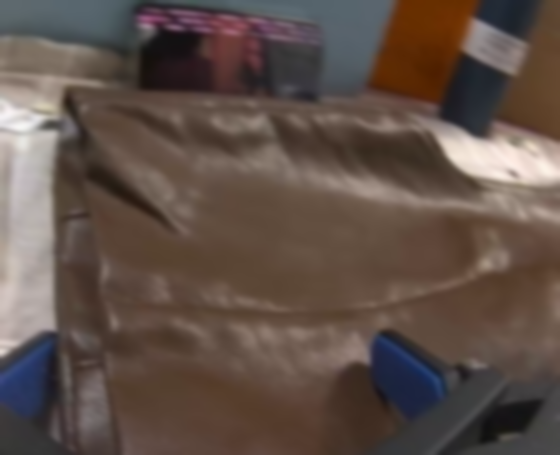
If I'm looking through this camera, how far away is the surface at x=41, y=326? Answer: ~13.9cm.
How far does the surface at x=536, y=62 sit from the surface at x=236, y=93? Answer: ~42.9cm.
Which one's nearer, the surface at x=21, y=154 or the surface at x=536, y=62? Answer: The surface at x=21, y=154.
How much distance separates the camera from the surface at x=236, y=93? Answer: ~34.3cm.
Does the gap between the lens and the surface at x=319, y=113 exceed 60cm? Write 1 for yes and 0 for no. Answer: 0
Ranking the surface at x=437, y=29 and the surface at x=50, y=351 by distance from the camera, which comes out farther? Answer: The surface at x=437, y=29.
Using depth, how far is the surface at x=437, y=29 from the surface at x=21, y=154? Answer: ~44.4cm.
